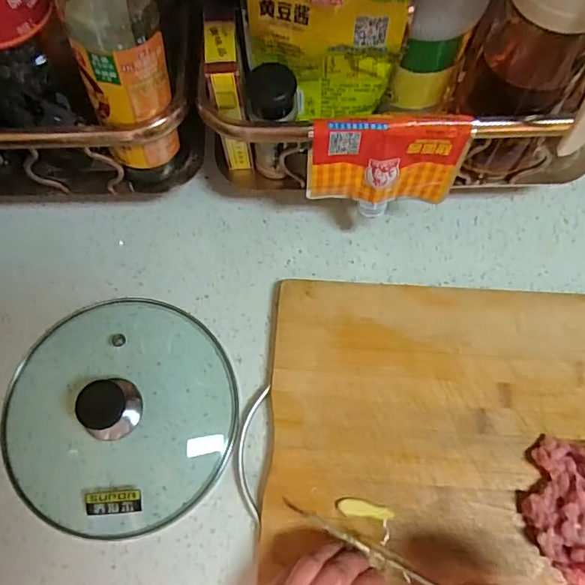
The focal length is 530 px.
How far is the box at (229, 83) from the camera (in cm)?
42.5
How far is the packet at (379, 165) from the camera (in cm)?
41.9
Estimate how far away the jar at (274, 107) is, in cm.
42.8
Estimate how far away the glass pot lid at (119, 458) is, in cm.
44.0
